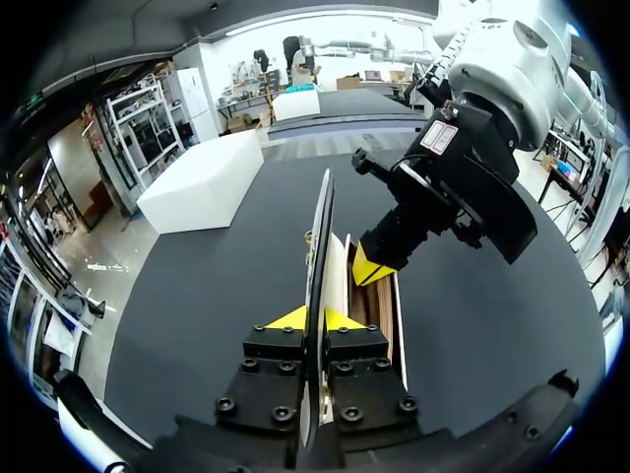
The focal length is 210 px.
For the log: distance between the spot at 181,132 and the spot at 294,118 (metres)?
Roughly 3.14 m.

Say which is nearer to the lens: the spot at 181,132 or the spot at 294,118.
The spot at 294,118 is nearer the lens.

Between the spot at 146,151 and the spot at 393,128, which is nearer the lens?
I'd say the spot at 393,128.

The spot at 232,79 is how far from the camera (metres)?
Depth: 3.71 m.

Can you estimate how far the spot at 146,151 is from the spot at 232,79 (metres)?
Around 2.93 m.

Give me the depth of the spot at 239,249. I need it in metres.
Maybe 0.46 m.

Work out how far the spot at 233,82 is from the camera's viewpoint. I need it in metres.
About 3.77 m from the camera.

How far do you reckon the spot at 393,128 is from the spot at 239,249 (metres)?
That's roughly 1.12 m.

